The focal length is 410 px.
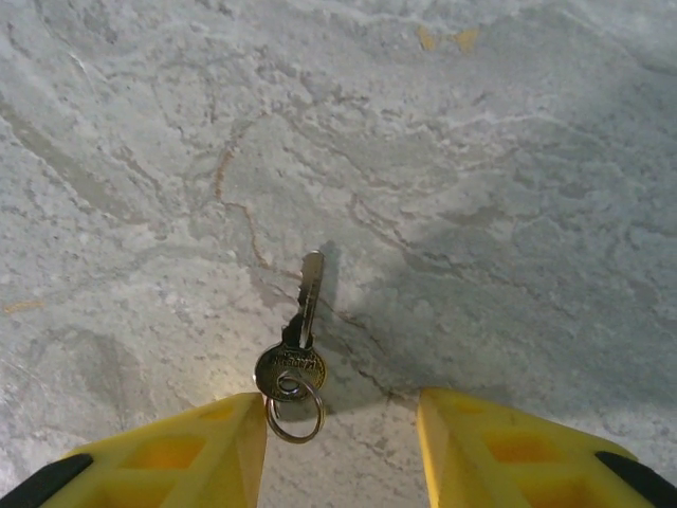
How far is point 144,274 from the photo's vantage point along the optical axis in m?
0.091

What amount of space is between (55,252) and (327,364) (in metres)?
0.066

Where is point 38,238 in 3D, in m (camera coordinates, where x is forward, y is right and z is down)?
(0.091, -0.067, -0.004)

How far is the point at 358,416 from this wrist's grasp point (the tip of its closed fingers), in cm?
0.4

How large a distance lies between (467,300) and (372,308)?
0.067ft

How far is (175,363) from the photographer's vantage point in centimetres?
9.5

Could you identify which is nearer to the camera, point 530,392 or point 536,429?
point 536,429

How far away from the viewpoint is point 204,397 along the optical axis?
0.096 meters

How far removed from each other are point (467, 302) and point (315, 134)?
0.048m

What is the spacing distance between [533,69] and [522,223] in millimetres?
31

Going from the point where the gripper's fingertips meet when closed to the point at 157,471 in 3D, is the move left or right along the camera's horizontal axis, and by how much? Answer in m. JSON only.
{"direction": "left", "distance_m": 0.028}

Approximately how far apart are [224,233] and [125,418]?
0.052 metres

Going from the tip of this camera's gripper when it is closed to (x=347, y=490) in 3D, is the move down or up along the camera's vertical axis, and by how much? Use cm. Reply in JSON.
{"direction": "down", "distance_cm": 2.2}

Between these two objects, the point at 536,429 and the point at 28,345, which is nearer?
the point at 536,429

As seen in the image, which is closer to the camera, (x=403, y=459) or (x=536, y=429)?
(x=536, y=429)

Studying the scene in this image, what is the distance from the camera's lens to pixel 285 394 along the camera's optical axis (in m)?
0.090

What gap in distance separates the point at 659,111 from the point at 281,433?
105 mm

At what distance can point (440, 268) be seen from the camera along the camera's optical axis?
8.9 cm

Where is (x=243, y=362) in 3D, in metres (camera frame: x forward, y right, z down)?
(0.094, -0.022, 0.025)

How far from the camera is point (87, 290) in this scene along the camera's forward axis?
0.093 metres

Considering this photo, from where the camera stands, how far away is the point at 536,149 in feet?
0.274

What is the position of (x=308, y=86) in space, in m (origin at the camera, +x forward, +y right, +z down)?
(0.083, -0.006, -0.034)

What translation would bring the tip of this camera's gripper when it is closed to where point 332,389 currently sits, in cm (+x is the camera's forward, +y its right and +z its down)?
(0.1, -0.3, -0.4)

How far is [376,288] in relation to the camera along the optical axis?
0.090 meters

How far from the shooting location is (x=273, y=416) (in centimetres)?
9.5
